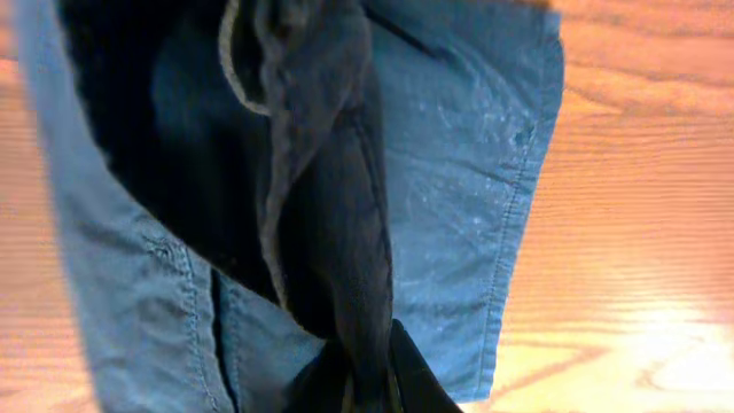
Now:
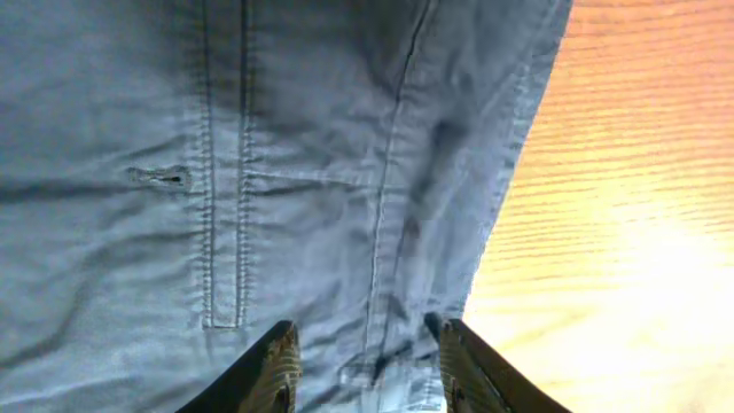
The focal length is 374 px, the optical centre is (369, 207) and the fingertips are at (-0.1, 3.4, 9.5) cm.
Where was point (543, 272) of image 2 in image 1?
[565, 315]
